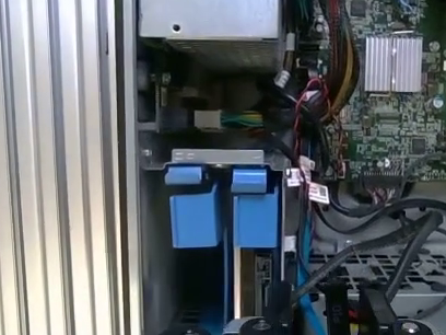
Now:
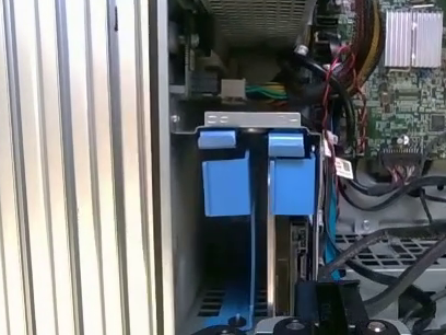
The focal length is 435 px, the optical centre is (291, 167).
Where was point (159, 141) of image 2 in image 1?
[126, 176]
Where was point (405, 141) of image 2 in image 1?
[385, 164]
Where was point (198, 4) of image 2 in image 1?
[167, 46]
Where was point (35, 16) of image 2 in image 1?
[29, 42]
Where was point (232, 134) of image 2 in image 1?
[198, 170]
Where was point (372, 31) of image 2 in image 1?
[345, 62]
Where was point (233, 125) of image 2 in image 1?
[199, 161]
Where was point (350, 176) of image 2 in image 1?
[326, 201]
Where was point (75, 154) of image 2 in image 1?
[67, 174]
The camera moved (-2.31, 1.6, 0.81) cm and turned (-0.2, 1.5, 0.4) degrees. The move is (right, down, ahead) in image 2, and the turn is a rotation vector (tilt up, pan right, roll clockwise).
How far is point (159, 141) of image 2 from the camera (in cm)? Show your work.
Match in image 1: (126, 176)
Lens distortion: small
With the camera's turn undone = (126, 176) rotated by (0.2, -1.5, -0.4) degrees = (113, 176)
Disparity in x = 113 - 159 = -46 px
Pixels from centre = 113 - 291 = -178 px
Depth = (focal length * move right - pixels from centre * move ahead) / disparity = (435 * (-2.31) - (-178) * 0.81) / (-46) = (-1004.85 - (-144.18)) / (-46) = -860.67 / (-46) = 18.7 cm
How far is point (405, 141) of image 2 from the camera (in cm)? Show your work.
Match in image 1: (385, 164)
Lens distortion: small
With the camera's turn undone = (385, 164) rotated by (0.2, -1.5, -0.4) degrees = (373, 162)
Disparity in x = 373 - 405 = -32 px
Pixels from centre = 373 - 291 = 82 px
Depth = (focal length * move right - pixels from centre * move ahead) / disparity = (435 * (-2.31) - 82 * 0.81) / (-32) = (-1004.85 - 66.42) / (-32) = -1071.27 / (-32) = 33.5 cm
